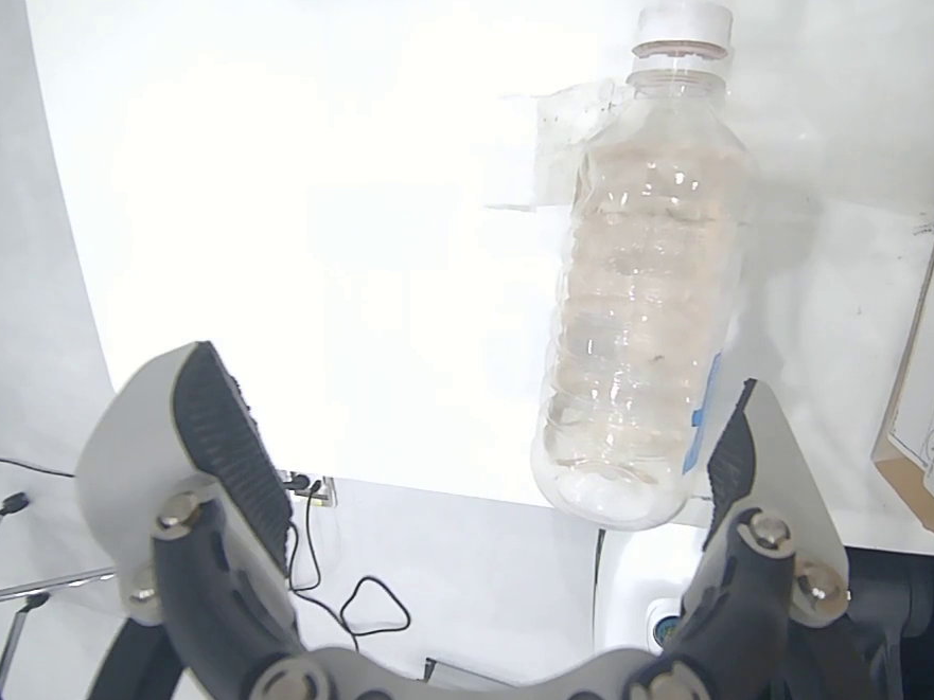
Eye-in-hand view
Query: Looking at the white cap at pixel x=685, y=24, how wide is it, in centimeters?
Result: Something like 2 centimeters.
